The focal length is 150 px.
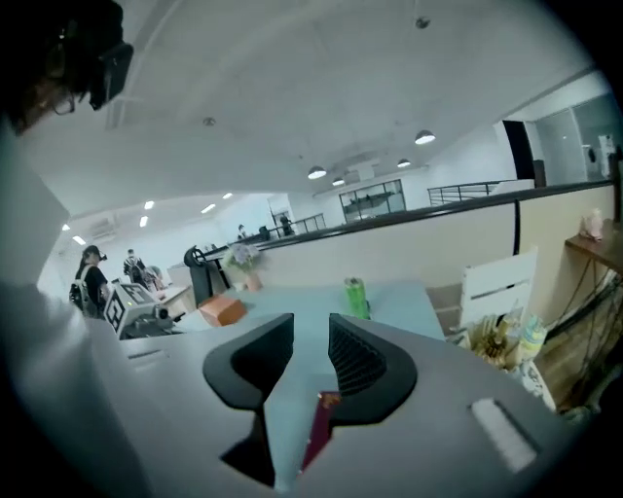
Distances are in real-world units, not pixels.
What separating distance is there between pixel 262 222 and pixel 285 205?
1085 mm

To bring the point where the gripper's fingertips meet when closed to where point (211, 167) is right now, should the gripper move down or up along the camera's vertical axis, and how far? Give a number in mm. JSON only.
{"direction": "up", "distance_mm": 1572}

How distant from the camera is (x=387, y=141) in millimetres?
4580

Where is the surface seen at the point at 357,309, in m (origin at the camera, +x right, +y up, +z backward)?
(0.135, -0.209, -0.412)

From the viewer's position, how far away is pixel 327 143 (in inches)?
167.50

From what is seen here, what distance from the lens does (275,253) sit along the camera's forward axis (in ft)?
2.60

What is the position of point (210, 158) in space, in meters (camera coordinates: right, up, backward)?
(-2.112, 1.722, -2.411)

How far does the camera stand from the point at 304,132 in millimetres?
3465

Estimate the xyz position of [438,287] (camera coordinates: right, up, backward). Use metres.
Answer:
(0.555, -0.204, -0.518)

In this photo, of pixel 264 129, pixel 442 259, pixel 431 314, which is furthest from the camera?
pixel 264 129

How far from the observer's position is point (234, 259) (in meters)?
0.78

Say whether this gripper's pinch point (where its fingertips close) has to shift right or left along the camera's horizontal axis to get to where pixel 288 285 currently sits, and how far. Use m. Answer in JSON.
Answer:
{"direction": "left", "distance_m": 0.136}

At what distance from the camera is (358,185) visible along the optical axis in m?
6.56

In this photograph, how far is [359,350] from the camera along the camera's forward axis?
69 mm

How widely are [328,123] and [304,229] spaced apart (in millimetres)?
3762

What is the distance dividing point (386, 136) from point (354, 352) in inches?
244.74

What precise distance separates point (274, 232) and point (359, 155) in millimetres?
4744

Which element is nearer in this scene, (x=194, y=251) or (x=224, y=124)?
(x=194, y=251)

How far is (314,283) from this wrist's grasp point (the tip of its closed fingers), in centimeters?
66.4

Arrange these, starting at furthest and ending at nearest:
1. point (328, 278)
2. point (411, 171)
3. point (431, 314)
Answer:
point (411, 171) → point (328, 278) → point (431, 314)

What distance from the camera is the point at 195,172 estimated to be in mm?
2184

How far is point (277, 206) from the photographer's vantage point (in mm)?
5537

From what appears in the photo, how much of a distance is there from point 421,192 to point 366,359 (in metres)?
7.33

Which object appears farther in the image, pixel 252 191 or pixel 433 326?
pixel 252 191

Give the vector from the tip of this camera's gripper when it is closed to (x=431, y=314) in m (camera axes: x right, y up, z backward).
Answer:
(0.366, -0.170, -0.239)

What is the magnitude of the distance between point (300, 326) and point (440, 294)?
629 mm

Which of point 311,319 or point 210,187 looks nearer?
point 311,319
